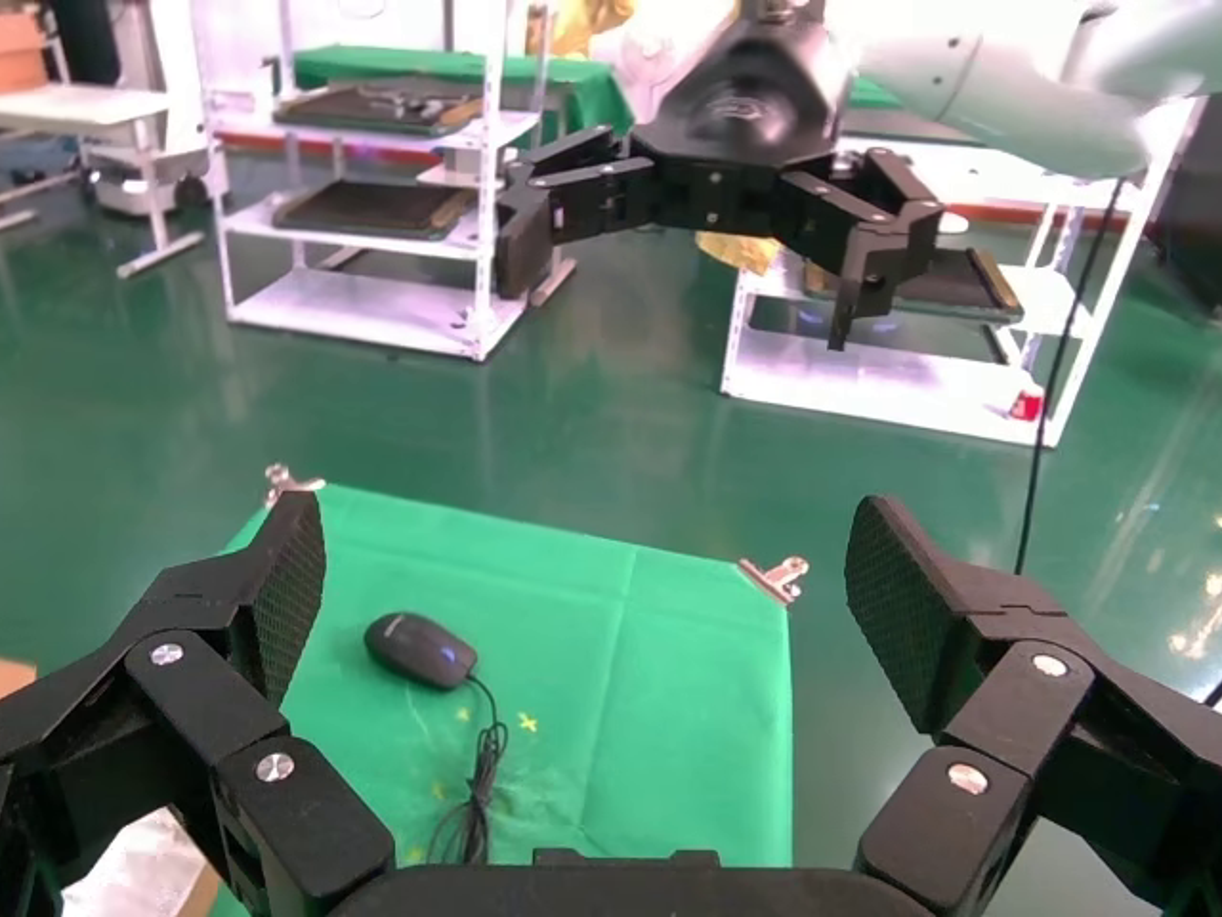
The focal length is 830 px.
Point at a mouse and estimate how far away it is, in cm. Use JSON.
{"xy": [411, 644], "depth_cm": 70.0}
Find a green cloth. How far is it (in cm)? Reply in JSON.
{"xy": [625, 635], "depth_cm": 76.1}
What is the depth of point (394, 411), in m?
2.122
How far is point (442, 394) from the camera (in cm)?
220.2
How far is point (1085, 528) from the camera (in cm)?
173.0
